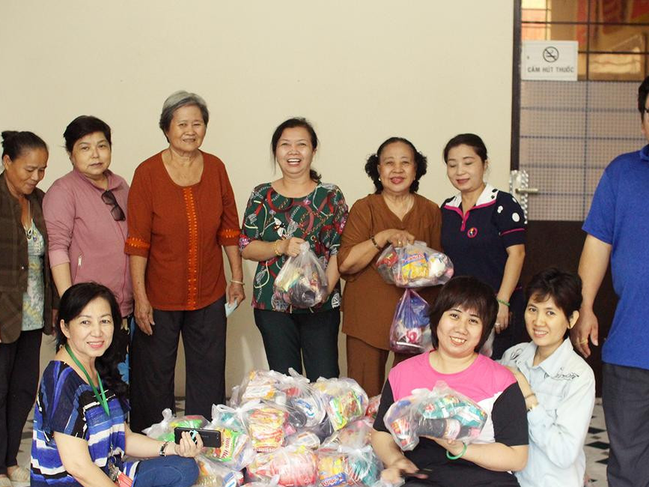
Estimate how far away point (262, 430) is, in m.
3.29
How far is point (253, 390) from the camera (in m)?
3.46
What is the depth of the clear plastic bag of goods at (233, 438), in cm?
327.1
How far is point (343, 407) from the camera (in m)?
3.47
